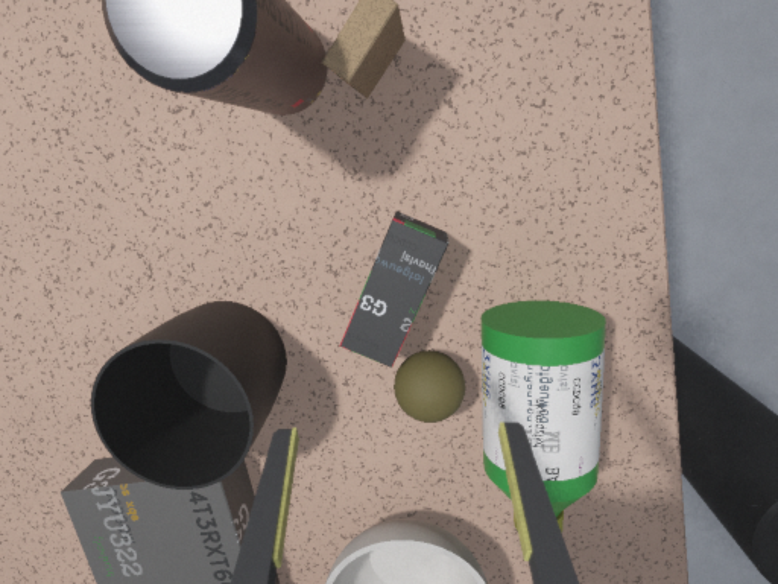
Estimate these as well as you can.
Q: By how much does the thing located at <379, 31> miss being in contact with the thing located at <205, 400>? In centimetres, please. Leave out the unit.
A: 14.6
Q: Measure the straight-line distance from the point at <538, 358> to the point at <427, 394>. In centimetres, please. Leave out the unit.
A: 6.9
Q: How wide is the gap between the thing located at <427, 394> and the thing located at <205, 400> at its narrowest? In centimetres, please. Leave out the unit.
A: 7.1
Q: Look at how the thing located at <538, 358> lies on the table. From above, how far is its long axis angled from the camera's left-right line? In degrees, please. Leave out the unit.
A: 86
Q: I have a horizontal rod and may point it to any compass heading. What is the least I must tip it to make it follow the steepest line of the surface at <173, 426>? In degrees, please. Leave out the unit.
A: 87
